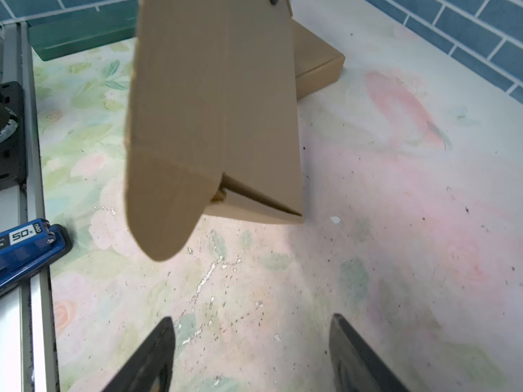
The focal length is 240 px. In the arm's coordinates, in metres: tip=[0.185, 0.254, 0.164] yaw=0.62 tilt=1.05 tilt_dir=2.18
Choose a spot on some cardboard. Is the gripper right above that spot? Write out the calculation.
Cardboard: at (318, 60)
Spot straight below the gripper: (241, 347)
Error right in the picture ≈ 0.119 m
Error up in the picture ≈ 0.357 m
Picture right, in the arm's axes = (cos(yaw), sin(yaw)) = (cos(0.62), sin(0.62)) = (0.814, 0.581)
Picture up, in the arm's axes = (-sin(yaw), cos(yaw)) = (-0.581, 0.814)
Move = error right × picture right + error up × picture up = 0.119 × (0.814, 0.581) + 0.357 × (-0.581, 0.814) = (-0.111, 0.360) m
Goal = tip + move = (0.185, 0.254) + (-0.111, 0.360) = (0.074, 0.614) m
Length of the move = √((-0.111)² + 0.360²) = 0.377 m
Lined up (within 0.02 m)? 0.377 ≥ 0.02, so no
